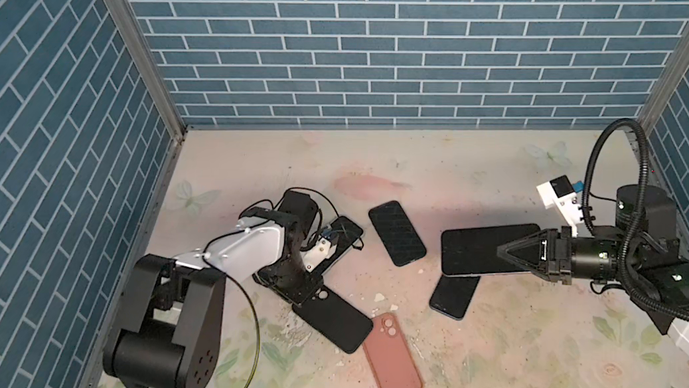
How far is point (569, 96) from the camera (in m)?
1.199
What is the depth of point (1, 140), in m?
0.704
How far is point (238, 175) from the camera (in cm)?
114.7
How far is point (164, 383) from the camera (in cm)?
47.0
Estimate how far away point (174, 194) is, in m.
1.112
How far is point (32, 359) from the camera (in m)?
0.758
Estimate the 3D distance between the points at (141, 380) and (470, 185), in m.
0.797
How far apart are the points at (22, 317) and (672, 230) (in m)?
0.925
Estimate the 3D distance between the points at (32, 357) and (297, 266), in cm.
42.7
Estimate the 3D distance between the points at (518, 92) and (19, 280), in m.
1.039
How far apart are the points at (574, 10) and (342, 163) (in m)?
0.607
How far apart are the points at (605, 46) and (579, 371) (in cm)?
68.9
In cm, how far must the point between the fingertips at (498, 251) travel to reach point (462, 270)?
5.9
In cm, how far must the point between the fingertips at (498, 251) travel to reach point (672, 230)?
22.3
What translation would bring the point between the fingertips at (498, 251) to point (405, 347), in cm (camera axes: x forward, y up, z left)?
17.7, -20.3, 13.1
